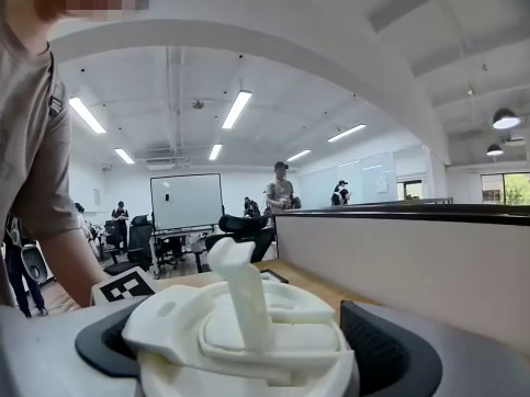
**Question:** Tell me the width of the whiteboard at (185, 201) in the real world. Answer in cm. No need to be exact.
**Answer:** The whiteboard at (185, 201): about 119 centimeters.

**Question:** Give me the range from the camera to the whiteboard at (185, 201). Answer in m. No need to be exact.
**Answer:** That's 2.73 meters.

